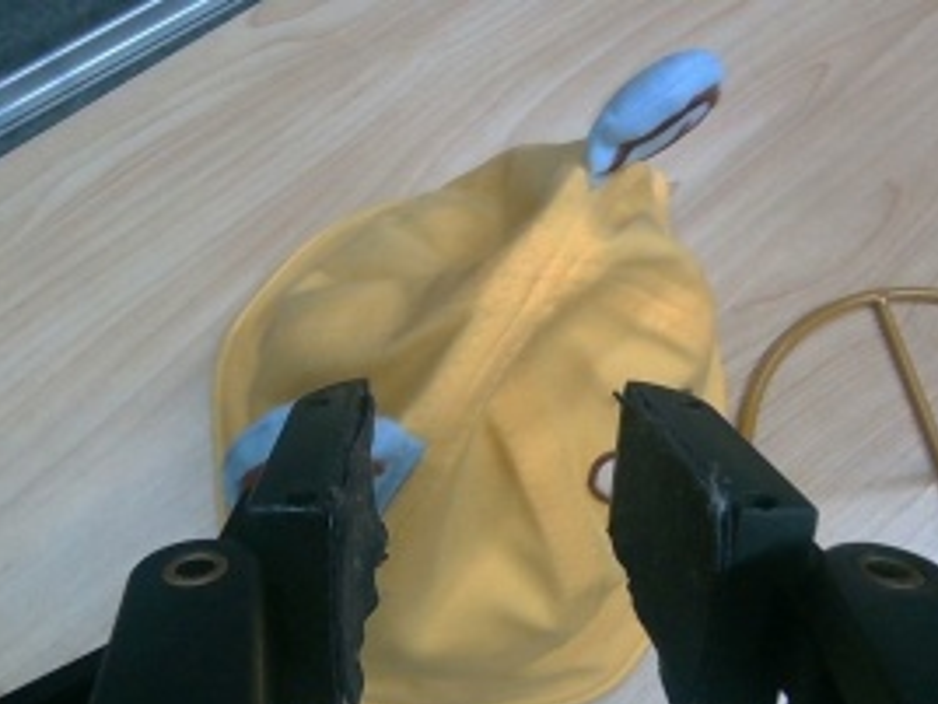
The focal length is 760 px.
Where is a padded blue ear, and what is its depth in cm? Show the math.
Position in the image: (666, 96)
Opposite edges: (587, 153), (718, 66)
Apparent size = sqrt((718 - 587)^2 + (153 - 66)^2) = 157 px
Real size: about 3.4 cm
Depth = focal length * real size / apparent size = 760 * 3.4 / 157 = 16.5 cm
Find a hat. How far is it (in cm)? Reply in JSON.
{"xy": [505, 292], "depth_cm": 16.3}
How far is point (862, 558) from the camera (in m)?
0.070
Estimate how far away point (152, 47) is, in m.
1.091
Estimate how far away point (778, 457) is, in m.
0.291
